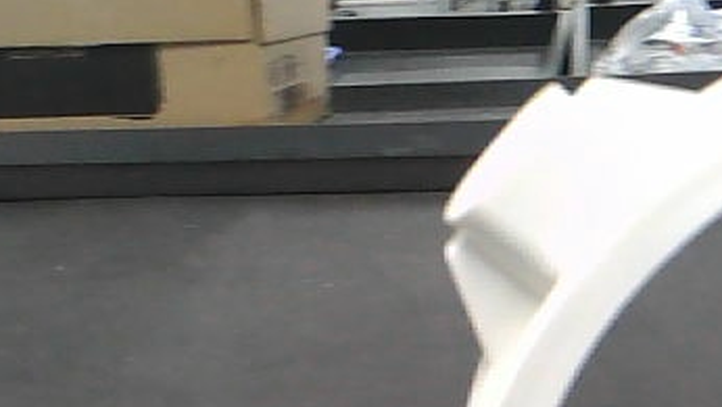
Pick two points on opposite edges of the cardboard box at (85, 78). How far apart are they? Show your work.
Actual size: about 8.2 cm
Edges: (84, 49), (87, 128)
Size in pixels = sqrt((87 - 84)^2 + (128 - 49)^2) = 79 px
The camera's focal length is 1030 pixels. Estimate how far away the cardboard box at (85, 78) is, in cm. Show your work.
Distance from the camera = focal length * actual size / size in pixels = 1030 * 8.2 / 79 = 106.9 cm
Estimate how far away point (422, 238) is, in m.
0.947
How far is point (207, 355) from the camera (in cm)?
78.3
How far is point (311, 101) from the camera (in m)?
1.196
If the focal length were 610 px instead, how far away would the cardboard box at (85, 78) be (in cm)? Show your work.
Distance from the camera = focal length * actual size / size in pixels = 610 * 8.2 / 79 = 63.3 cm
